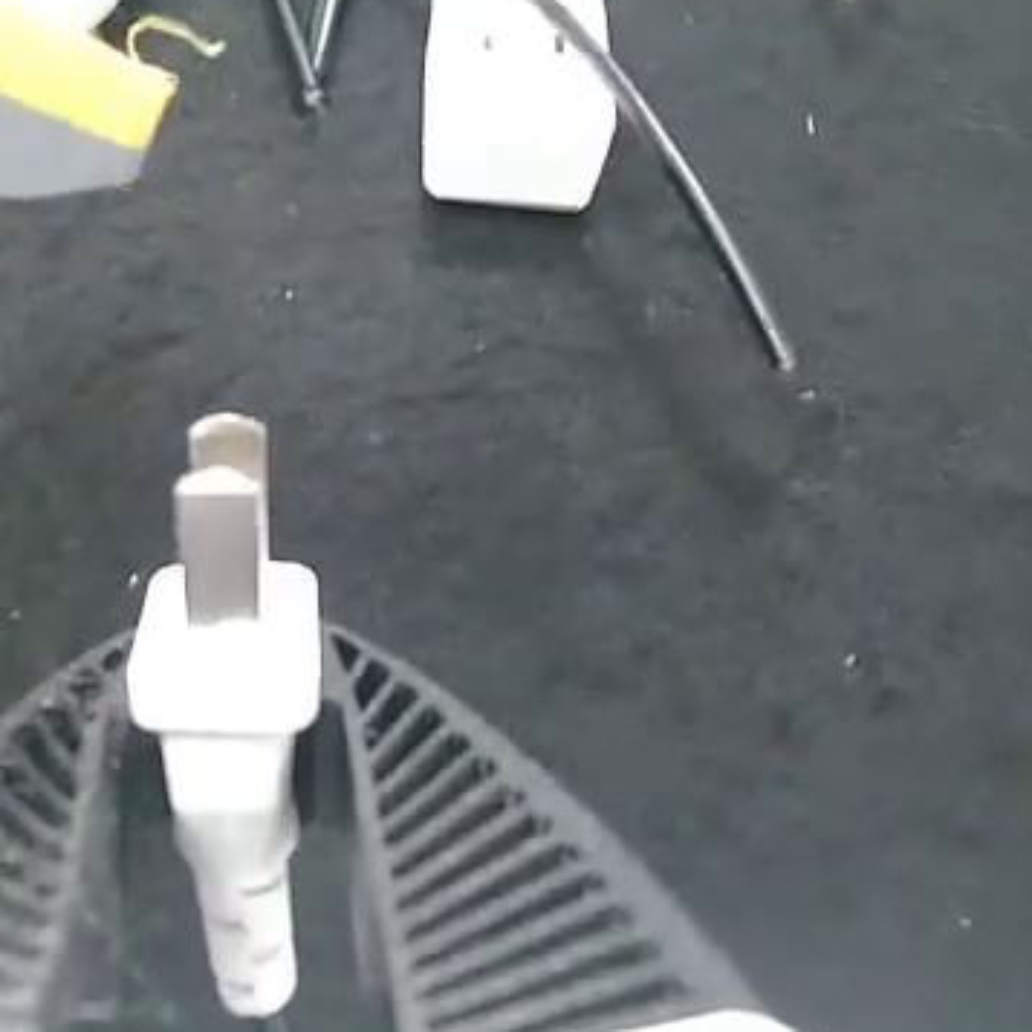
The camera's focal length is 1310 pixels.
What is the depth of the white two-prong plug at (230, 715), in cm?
11.3
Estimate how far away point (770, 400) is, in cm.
21.2
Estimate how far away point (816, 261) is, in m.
0.227
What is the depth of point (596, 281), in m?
0.220
